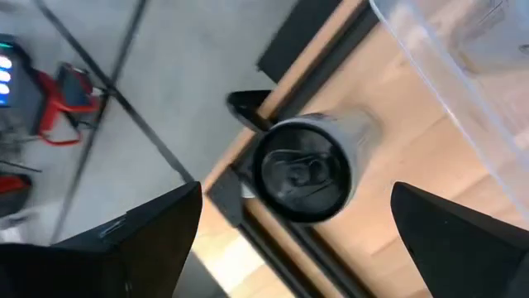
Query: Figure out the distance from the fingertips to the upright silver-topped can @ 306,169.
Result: ~3.0 centimetres
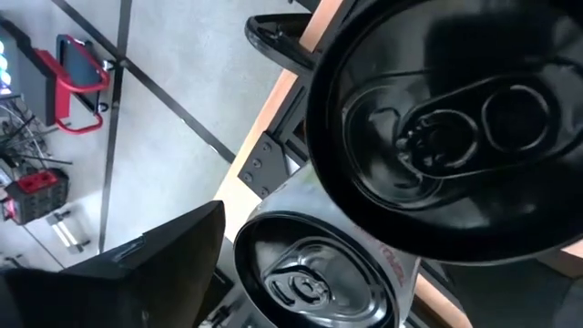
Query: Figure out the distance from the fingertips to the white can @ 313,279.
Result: ~2.4 centimetres
